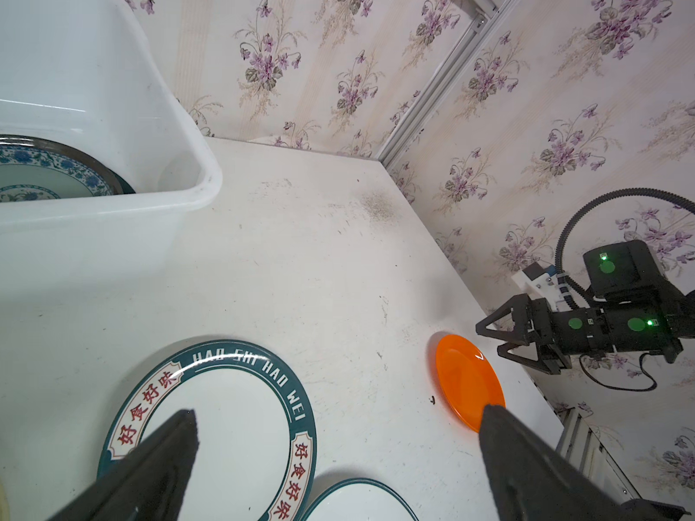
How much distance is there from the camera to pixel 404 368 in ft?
1.461

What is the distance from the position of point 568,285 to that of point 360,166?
489 mm

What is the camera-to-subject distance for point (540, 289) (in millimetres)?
460

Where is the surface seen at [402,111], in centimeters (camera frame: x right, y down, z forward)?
(14.5, -37.3, 77.7)

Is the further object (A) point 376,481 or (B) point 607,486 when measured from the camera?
(B) point 607,486

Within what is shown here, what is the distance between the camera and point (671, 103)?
1.637 ft

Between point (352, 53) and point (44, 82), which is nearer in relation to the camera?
point (44, 82)

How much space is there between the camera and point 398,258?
0.601m

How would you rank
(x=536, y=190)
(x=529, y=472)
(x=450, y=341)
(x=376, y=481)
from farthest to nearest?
(x=536, y=190)
(x=450, y=341)
(x=376, y=481)
(x=529, y=472)

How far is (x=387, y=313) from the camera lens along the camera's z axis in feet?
1.617

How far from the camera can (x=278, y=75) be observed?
532mm

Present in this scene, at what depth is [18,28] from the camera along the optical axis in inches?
11.64

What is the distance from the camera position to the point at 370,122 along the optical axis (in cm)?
74.7

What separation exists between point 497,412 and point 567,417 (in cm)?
73.4

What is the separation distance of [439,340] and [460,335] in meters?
0.066

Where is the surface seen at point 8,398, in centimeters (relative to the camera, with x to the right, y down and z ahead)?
(-25.6, 9.8, 21.6)

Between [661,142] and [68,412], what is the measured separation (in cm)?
87.3

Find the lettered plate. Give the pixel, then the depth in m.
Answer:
[220, 428], 0.274 m
